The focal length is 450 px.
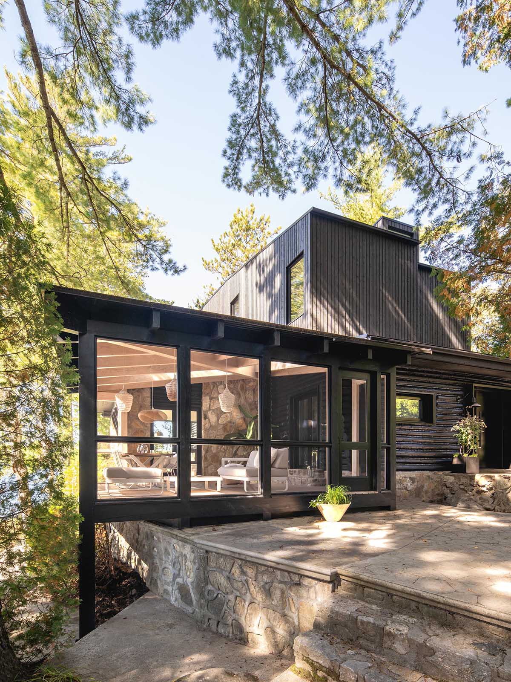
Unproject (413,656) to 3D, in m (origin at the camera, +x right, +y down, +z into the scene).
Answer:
(0.99, 1.98, 2.83)

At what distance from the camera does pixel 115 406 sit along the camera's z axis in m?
10.7

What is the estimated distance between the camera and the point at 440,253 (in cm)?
806

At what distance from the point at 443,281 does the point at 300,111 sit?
13.2ft

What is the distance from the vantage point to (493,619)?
2.78 m

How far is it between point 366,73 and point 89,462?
5.68 m

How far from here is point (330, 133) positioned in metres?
6.41

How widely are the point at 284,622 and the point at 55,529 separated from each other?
2039 millimetres

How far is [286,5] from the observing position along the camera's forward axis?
4.98m

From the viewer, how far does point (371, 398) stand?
7.30 meters

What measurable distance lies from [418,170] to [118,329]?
189 inches

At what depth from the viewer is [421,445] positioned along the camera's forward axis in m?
9.34

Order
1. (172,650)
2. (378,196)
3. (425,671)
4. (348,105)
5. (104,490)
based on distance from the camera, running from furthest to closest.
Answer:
1. (378,196)
2. (104,490)
3. (348,105)
4. (172,650)
5. (425,671)

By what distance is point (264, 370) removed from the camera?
6.23 metres

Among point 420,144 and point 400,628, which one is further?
point 420,144

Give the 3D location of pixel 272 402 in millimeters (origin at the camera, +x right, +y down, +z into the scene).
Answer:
(412, 1471, 10750)

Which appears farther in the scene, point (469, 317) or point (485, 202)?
point (469, 317)

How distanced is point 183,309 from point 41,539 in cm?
260

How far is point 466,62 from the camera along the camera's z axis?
624cm

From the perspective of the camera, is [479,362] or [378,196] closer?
[479,362]

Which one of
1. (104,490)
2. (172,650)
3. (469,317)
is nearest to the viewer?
(172,650)

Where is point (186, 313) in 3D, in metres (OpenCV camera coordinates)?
(-0.79, -0.31, 5.12)

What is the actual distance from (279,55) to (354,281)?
5.53m
